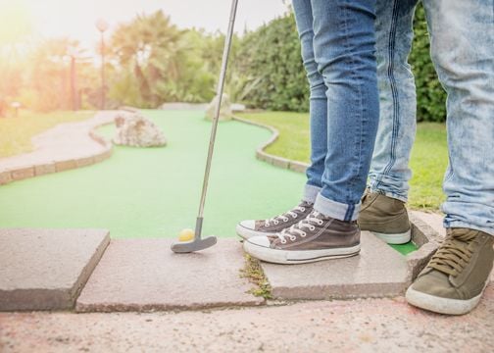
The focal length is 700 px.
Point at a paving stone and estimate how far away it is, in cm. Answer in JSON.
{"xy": [166, 277], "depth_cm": 162.0}
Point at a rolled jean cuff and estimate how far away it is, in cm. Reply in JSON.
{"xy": [336, 209], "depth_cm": 169.6}
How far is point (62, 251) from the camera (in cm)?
166.8
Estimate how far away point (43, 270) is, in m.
1.57
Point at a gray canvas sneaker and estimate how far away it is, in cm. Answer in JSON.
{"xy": [307, 241], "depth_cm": 170.0}
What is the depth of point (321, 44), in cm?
166.4
